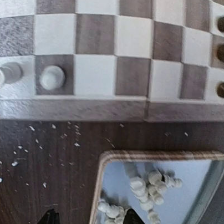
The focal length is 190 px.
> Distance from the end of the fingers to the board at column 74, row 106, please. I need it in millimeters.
About 82 millimeters
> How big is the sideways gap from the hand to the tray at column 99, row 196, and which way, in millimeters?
Right: 10 millimeters
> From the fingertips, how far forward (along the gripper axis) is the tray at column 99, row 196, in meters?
About 0.079 meters
